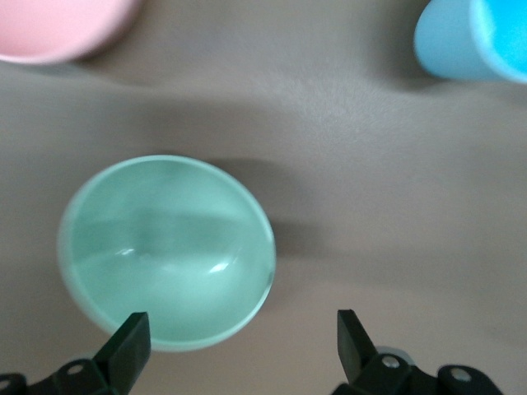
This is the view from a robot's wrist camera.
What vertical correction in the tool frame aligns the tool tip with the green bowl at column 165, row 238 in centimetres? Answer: A correction of 1.8 cm up.
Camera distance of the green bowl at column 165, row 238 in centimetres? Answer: Close to 25.2 cm.
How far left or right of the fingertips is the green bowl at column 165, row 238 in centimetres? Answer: Something like 6.7 cm to the left.
